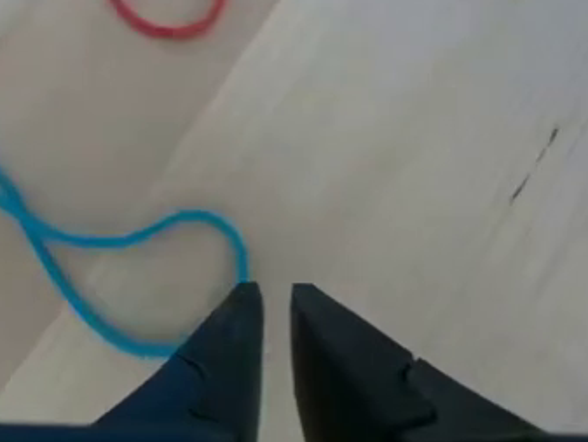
| camera depth of point 220,262 (cm) | 13.1 |
| Distance (point 220,262, point 184,13) (cm) | 5.8 |
| point 529,110 → point 103,121 length (cm) | 10.1 |
